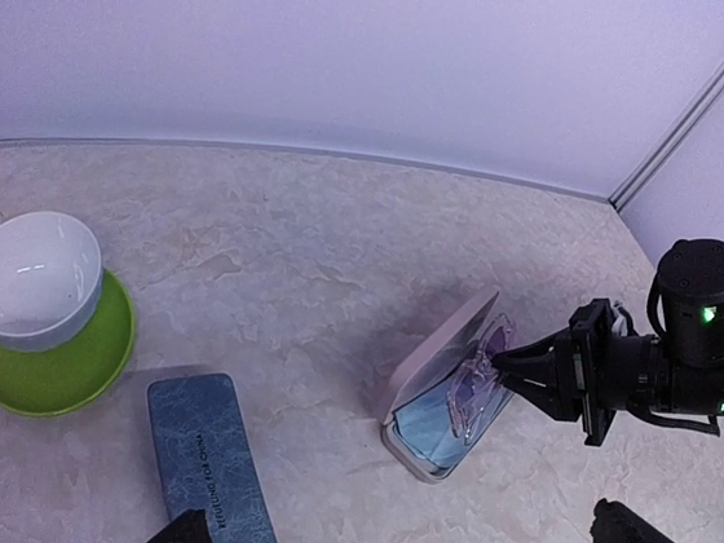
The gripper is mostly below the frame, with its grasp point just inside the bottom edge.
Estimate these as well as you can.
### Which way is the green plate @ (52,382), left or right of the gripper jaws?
left

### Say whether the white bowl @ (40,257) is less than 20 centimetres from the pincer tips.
no

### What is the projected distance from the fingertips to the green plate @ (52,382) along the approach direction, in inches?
6.6 inches

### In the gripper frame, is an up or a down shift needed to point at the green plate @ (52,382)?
down

